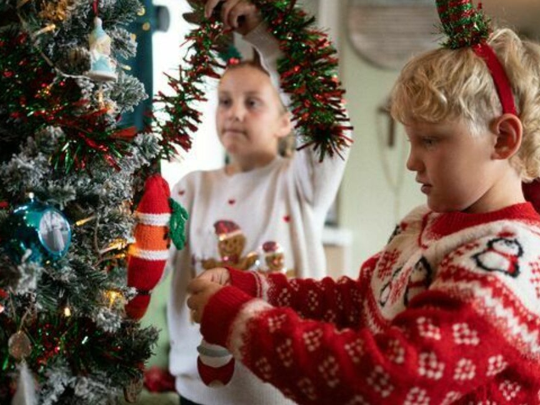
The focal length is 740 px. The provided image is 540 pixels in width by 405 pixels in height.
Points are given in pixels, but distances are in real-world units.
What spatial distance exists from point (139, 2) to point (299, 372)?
556mm

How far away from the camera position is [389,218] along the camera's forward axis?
10.3 ft

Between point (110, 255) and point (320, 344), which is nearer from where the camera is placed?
point (320, 344)

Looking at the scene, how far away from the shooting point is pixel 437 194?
1.01 meters

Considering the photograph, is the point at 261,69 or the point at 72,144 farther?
the point at 261,69

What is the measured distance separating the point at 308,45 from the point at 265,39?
107 mm

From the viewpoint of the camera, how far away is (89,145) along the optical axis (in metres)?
0.92

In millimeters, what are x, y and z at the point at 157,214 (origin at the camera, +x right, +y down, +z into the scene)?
(-160, 17, 1059)

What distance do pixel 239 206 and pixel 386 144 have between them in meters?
1.67

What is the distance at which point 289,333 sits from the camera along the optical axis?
87cm

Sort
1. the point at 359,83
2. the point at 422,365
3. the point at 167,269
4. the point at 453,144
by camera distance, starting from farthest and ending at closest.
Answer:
the point at 359,83 > the point at 167,269 > the point at 453,144 > the point at 422,365

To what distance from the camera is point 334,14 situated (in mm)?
3178

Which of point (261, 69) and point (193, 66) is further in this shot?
point (261, 69)

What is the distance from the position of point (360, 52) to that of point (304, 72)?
2.05 metres

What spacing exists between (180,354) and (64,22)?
2.63 feet

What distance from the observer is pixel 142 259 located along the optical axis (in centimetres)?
104

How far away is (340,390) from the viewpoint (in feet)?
2.80

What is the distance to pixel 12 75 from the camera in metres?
0.92

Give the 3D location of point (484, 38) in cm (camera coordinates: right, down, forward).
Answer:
(30, -23, 102)

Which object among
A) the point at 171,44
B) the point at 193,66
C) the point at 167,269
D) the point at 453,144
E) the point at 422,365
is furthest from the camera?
the point at 171,44

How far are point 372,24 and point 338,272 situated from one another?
1.08 m

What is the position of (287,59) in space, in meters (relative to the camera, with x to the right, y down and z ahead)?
(0.03, -0.23, 1.20)

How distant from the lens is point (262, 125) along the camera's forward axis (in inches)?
66.4
